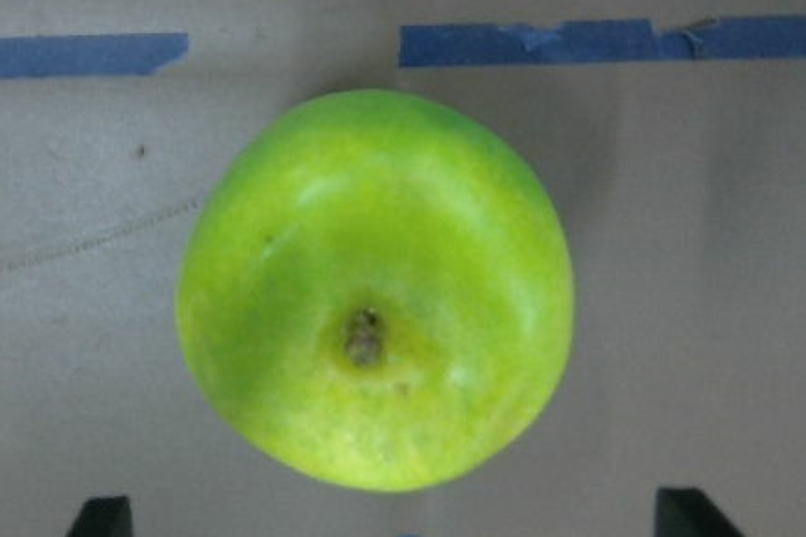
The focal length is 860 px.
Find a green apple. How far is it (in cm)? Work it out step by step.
Location: (377, 299)
Edge pixels: (206, 205), (557, 380)
Size in pixels = √((557 − 206)² + (380 − 205)²) = 392 px
True size ≈ 7.8 cm
Distance = focal length × true size ÷ size in pixels = 860 × 7.8 ÷ 392 = 17.1 cm
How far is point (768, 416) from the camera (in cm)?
22.8
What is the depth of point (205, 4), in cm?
20.3
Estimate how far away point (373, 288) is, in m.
0.16
